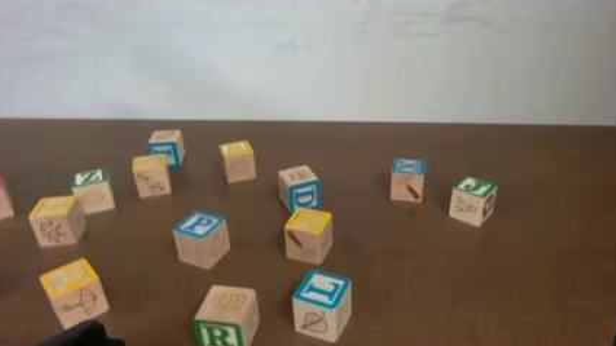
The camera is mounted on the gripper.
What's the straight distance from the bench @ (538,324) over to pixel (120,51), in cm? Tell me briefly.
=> I get 56.1 centimeters.
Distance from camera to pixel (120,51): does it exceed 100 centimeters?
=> no
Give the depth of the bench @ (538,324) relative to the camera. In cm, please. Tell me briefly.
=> Roughly 31.1 centimeters.
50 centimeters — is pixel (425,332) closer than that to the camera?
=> yes
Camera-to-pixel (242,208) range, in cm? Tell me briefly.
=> I'd estimate 45.4 centimeters.
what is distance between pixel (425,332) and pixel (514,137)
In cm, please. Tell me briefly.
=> Somewhere around 34.9 centimeters.
